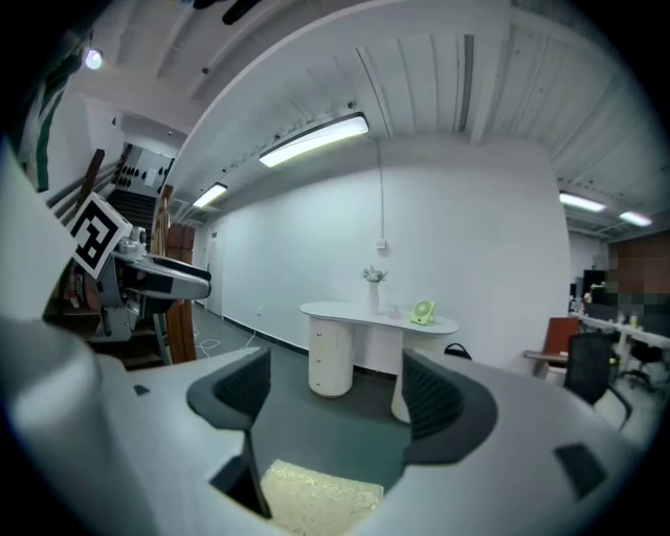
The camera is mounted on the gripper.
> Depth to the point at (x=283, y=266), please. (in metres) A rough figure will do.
2.5 m.
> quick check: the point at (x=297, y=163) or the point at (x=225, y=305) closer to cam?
It looks like the point at (x=297, y=163) is nearer.
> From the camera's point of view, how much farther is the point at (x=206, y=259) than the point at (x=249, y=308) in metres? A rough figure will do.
About 1.1 m further away.
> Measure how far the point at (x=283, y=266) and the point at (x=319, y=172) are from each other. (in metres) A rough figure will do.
I get 1.6 m.
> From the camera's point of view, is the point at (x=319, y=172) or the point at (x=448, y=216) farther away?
The point at (x=319, y=172) is deeper.
